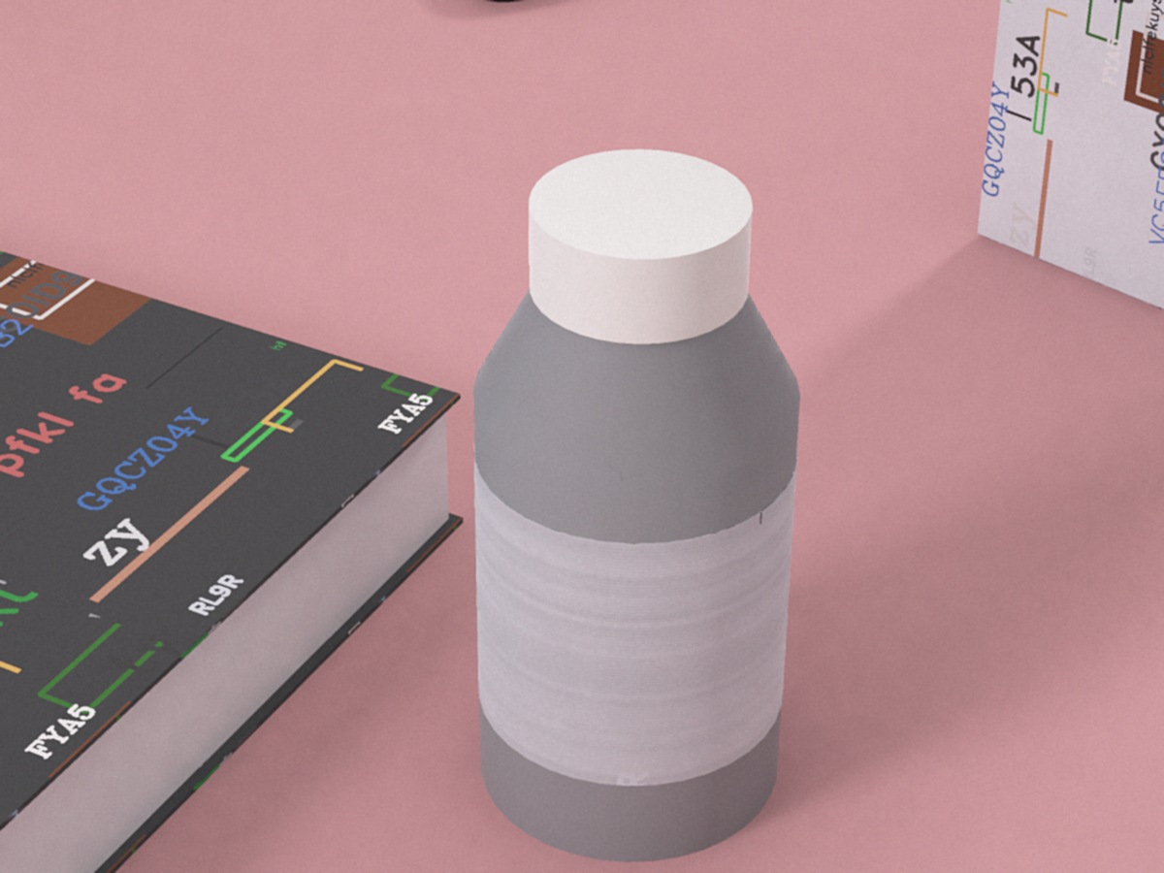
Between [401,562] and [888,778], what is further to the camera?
[401,562]

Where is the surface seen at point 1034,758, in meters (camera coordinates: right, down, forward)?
(0.070, 0.050, 0.423)

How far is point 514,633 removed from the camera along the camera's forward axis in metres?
0.388

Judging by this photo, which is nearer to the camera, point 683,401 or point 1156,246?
point 683,401

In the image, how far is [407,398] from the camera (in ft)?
1.499

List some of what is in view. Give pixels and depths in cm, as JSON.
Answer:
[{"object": "bottle", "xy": [633, 517], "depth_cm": 36.7}]

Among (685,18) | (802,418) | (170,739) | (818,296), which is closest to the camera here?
(170,739)

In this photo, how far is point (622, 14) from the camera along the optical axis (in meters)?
0.642

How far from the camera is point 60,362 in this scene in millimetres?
465

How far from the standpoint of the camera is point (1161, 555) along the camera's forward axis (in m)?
0.466

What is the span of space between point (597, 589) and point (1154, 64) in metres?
0.192

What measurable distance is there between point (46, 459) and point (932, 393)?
16.6cm

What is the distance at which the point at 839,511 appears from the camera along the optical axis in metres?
0.476

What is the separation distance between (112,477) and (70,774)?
66 mm

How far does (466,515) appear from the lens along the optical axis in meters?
0.475

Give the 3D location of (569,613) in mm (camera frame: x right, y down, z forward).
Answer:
(-2, 25, 379)

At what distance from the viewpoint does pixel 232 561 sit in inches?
16.50

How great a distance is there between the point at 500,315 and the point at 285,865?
157 mm
